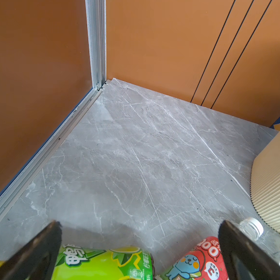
| lateral correction for the yellow-green labelled bottle near (99, 264) | left 2 inches |
| hand-cam up/down offset from the gripper axis to the red cartoon-labelled bottle near (195, 264) | down 6 inches |
| Image vertical correction to aim the fingers at the yellow-green labelled bottle near (99, 264) | down |
| the yellow-green labelled bottle near (99, 264) distance from lens | 8 inches |
| fingertip plane to the red cartoon-labelled bottle near (195, 264) | 3 inches |
